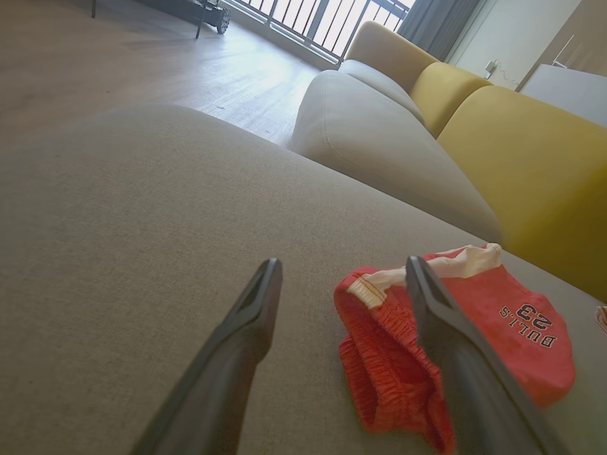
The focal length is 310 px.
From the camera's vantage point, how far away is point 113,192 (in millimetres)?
261

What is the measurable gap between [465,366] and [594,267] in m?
0.951

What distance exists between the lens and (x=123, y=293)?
0.646ft

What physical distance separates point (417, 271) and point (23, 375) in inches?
7.25

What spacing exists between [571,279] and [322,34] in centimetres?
381.4

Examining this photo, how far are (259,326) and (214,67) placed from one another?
2.182 metres

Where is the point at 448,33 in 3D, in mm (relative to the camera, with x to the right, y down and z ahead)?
(1549, -2095, 3232)

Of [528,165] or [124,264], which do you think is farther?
[528,165]

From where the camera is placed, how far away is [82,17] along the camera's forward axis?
1657 millimetres

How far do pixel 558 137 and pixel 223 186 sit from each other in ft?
3.186

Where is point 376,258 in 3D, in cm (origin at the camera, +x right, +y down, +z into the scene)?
(7.5, 3.2, 31.6)

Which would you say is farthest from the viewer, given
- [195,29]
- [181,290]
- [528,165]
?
[195,29]

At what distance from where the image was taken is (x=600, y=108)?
1.073 m

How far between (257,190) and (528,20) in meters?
2.555

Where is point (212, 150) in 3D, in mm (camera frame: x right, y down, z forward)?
(-102, -87, 375)

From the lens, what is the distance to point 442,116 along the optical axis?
174.2cm

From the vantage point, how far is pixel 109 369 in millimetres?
165

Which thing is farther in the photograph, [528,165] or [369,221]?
[528,165]

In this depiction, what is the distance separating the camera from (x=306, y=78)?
2.915 metres

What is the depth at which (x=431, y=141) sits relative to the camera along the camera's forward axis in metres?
1.191

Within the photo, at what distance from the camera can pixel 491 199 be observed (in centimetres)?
96.6

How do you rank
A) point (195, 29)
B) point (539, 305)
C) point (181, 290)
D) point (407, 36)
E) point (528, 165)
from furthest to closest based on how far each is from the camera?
point (407, 36)
point (195, 29)
point (528, 165)
point (539, 305)
point (181, 290)

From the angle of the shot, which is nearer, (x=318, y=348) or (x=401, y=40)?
(x=318, y=348)
